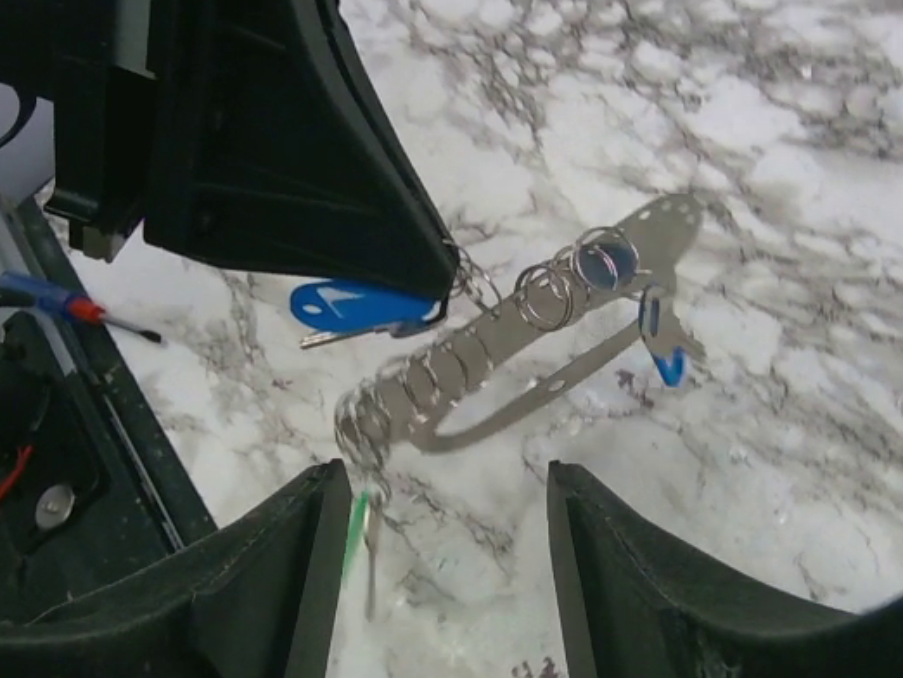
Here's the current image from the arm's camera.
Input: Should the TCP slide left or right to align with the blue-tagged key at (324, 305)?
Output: left
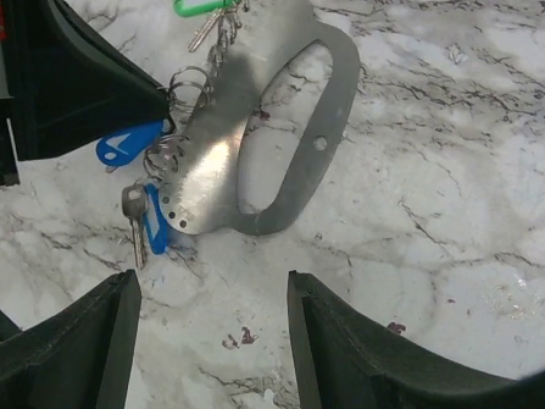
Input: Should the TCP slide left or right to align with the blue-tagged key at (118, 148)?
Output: left
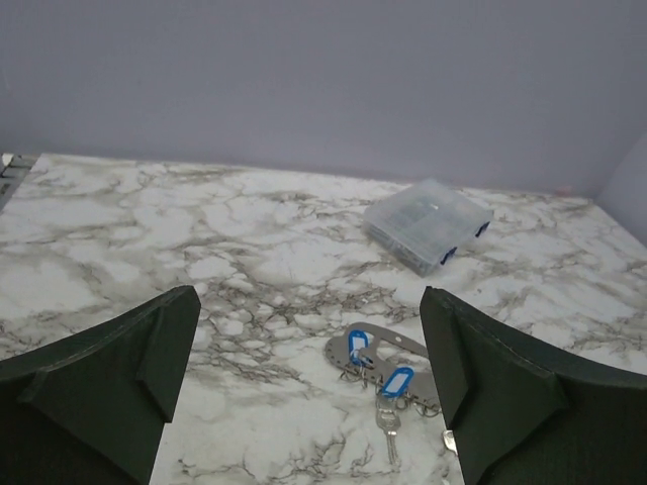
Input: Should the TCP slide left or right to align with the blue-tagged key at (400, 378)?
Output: right
